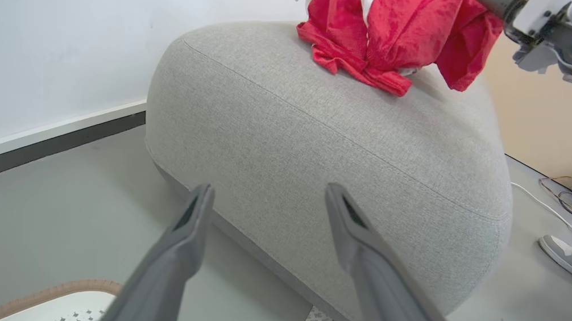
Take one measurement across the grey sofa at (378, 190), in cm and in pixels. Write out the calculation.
Actual span ≈ 52.5 cm
Opposite edges: (146, 123), (510, 229)
Span in pixels = √((510 − 146)² + (229 − 123)²) = 379 px
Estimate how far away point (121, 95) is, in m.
0.657
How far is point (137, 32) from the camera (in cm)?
59.6
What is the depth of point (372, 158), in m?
0.316
